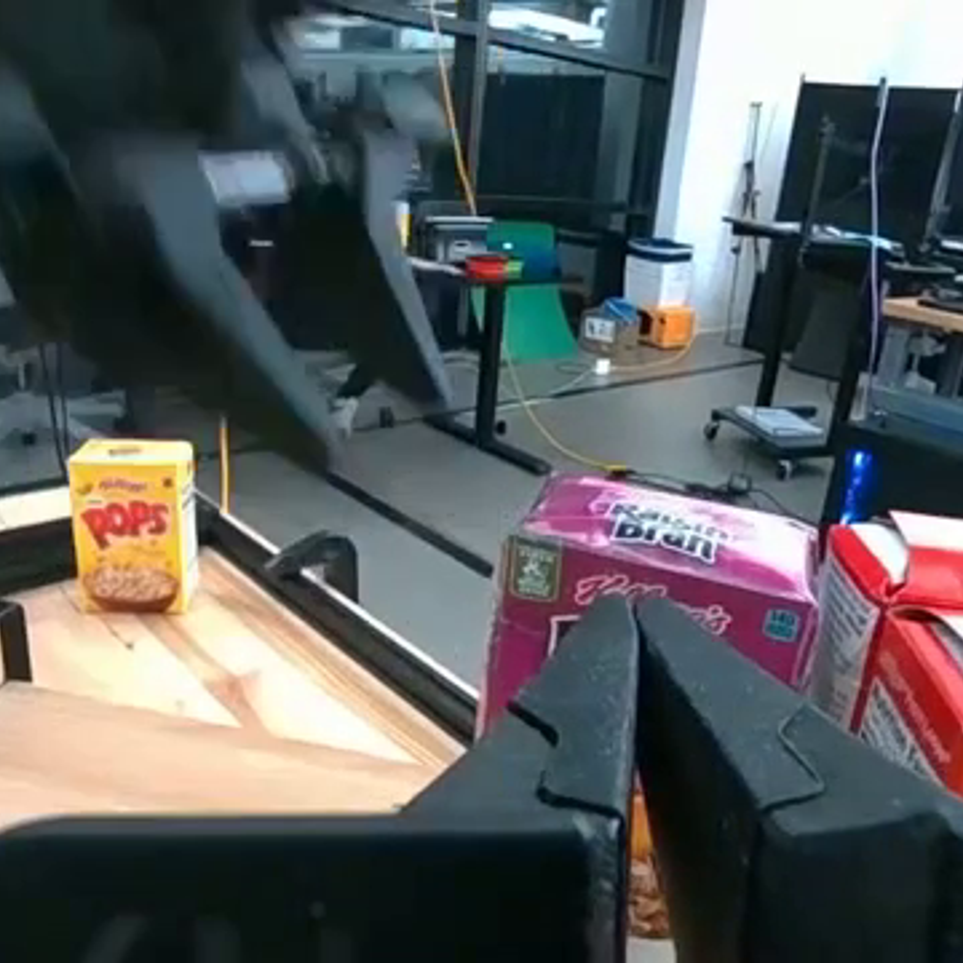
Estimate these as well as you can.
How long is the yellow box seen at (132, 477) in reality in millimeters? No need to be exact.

128 mm.

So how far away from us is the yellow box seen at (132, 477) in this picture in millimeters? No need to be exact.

607 mm.

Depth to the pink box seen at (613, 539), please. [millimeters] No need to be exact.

201 mm.

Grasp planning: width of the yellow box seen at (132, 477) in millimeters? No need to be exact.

81 mm.

